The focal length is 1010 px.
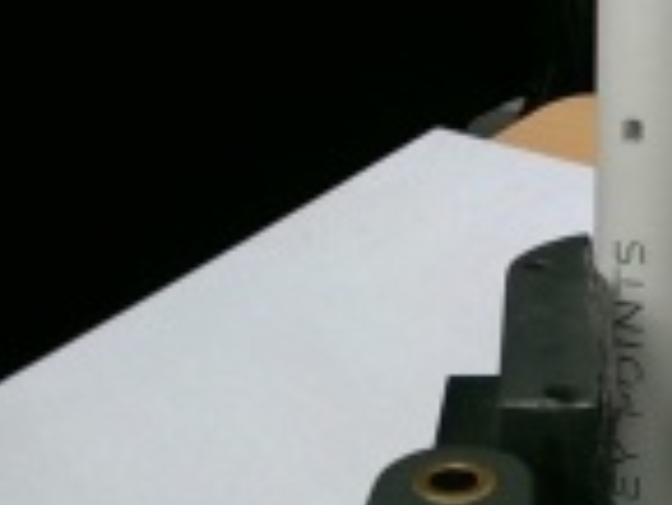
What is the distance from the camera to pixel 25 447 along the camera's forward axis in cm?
42.5

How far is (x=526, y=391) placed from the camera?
7.5 cm

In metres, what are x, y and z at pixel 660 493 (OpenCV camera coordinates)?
(0.030, 0.022, 0.089)

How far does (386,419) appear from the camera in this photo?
13.96 inches

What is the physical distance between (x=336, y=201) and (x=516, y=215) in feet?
0.367

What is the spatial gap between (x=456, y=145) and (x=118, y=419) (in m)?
0.223

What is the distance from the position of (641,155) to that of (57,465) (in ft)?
1.156

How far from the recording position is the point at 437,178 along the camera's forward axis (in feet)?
1.669

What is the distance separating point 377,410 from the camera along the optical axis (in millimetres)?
360

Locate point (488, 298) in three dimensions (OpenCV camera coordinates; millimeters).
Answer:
(61, 18, 396)

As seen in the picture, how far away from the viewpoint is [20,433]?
43.5cm

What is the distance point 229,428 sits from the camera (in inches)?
15.12

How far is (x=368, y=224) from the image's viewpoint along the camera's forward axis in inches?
19.32

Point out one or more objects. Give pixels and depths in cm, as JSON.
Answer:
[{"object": "pen", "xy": [665, 141], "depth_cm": 8.5}]
